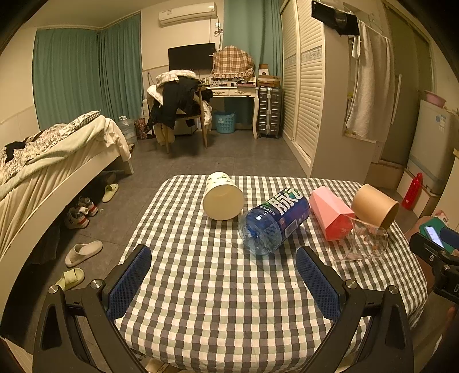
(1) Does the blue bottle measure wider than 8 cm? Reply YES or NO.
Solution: NO.
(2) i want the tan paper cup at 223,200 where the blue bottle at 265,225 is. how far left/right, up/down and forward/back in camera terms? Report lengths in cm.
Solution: Right by 5.4 cm / down by 3.3 cm / back by 7.2 cm.
